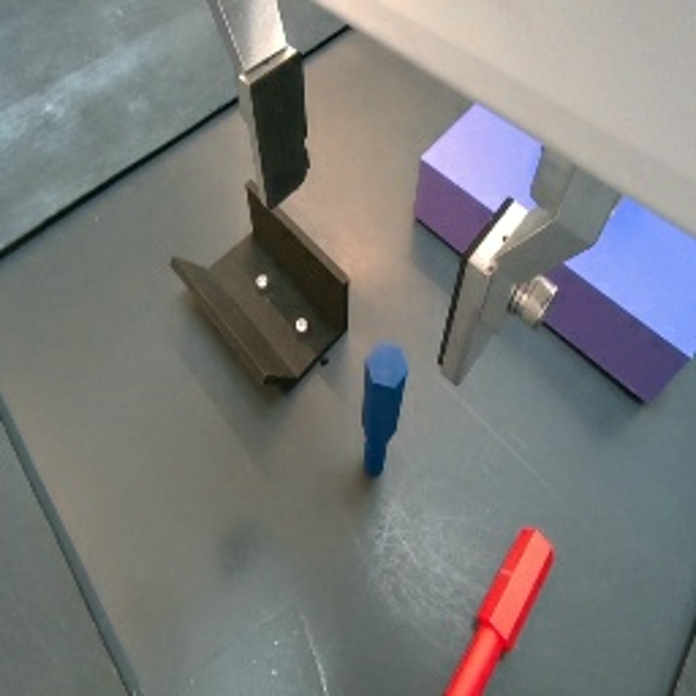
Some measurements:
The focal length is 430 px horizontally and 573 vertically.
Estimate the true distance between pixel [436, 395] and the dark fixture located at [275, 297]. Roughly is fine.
It comes to 147 mm.
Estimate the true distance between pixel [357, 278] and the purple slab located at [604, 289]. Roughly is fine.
It comes to 193 mm.
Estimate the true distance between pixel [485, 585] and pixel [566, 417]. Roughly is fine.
It comes to 121 mm.
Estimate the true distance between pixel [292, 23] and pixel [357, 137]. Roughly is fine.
It comes to 163 mm.
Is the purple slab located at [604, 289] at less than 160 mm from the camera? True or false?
False
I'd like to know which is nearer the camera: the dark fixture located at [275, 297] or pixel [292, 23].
The dark fixture located at [275, 297] is closer.
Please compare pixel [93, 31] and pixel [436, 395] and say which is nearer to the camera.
Closer: pixel [436, 395]
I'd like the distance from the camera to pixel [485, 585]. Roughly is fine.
About 272 mm.
